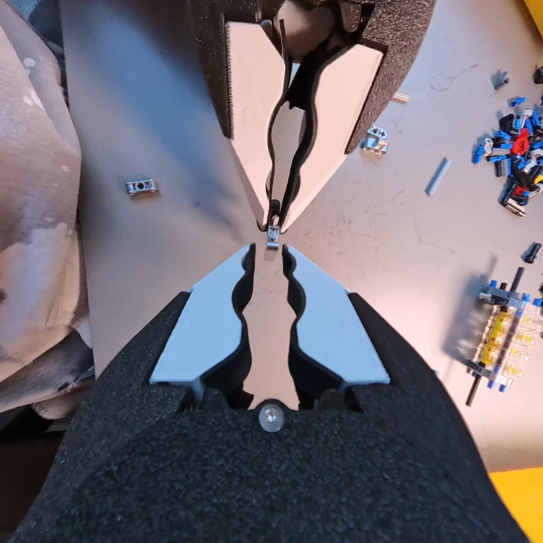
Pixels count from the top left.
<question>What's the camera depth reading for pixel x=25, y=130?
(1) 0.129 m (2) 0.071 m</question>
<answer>(1)</answer>
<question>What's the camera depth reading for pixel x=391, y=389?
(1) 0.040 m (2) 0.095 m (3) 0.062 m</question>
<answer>(3)</answer>
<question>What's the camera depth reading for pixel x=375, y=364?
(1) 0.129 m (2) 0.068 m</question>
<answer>(2)</answer>
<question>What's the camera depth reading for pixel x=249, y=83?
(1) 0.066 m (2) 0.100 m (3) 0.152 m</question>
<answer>(2)</answer>
